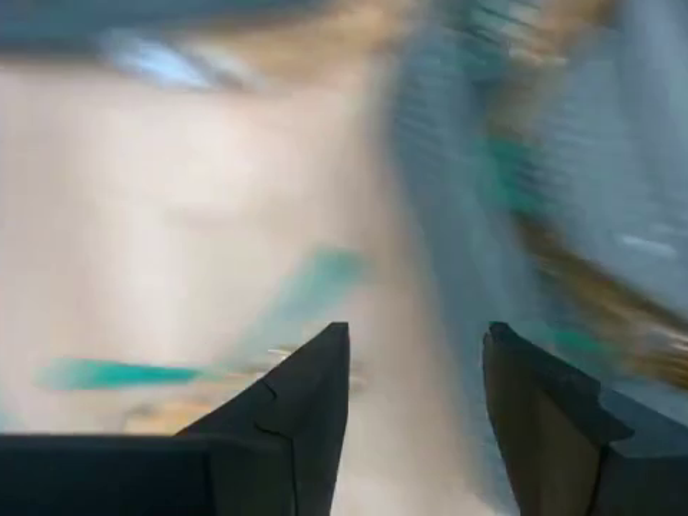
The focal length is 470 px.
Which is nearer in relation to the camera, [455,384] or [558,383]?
[558,383]

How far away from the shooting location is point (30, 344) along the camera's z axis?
297 millimetres

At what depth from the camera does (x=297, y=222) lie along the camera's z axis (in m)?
0.34

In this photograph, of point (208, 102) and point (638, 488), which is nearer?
point (638, 488)

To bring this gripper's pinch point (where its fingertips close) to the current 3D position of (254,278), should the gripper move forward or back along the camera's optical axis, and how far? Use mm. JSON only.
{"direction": "forward", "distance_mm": 216}

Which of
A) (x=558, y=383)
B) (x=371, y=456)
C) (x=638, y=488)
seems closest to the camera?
(x=638, y=488)

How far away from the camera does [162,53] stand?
352 millimetres

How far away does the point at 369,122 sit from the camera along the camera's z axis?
1.202 ft

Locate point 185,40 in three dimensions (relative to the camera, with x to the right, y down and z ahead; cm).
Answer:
(-11.8, -16.2, 35.2)

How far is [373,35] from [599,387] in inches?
14.49

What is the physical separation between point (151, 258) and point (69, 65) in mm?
160

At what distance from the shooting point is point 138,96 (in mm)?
348

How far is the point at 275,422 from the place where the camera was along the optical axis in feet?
0.20

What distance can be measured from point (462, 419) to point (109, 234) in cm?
27.1

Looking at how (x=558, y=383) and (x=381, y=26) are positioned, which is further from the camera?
(x=381, y=26)

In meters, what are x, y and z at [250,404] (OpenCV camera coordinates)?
(-0.013, 0.021, 0.065)

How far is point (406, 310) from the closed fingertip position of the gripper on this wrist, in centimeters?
22.4

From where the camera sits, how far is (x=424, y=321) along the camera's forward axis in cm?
32.9

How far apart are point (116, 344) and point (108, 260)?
57 millimetres

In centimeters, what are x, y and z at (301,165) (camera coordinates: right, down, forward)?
(-3.1, -6.9, 35.0)

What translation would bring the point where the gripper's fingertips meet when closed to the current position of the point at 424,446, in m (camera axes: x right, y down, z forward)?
(0.037, 0.107, 0.198)

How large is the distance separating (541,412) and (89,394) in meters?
0.29

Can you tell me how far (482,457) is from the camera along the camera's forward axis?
308mm

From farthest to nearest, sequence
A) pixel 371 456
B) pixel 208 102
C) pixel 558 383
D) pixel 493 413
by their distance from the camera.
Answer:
pixel 208 102
pixel 371 456
pixel 493 413
pixel 558 383

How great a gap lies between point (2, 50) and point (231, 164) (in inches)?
7.09

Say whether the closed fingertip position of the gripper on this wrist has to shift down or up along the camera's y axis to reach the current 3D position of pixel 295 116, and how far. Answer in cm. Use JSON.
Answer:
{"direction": "up", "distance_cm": 12.8}

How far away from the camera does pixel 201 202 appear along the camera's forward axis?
0.33m
